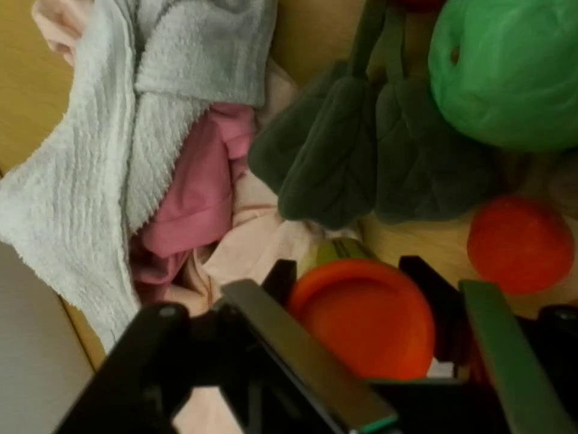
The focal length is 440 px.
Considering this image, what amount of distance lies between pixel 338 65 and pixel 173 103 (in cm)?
8.8

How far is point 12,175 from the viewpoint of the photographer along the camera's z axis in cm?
27.9

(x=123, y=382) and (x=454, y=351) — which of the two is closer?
(x=123, y=382)

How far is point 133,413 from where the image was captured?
3.08 inches

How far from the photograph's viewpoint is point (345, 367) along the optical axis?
0.290ft

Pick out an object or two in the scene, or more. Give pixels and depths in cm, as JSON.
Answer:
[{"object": "small red ball", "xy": [521, 245], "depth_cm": 20.3}, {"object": "orange lid", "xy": [363, 319], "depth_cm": 12.9}]

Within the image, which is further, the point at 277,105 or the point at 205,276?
the point at 205,276

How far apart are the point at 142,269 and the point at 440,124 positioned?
0.190m

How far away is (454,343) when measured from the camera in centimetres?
13.5

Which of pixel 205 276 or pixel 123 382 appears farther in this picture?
pixel 205 276

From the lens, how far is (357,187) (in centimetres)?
23.1

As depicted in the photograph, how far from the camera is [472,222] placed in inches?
9.02

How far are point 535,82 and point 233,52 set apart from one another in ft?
0.485

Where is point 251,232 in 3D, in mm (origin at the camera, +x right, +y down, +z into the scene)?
(-22, 9, 260)

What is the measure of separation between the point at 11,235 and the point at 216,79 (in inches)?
6.35

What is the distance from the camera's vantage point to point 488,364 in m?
0.099

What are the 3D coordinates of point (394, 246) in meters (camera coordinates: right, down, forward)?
(0.061, 0.017, 0.262)

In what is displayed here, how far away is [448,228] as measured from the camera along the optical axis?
0.811 feet
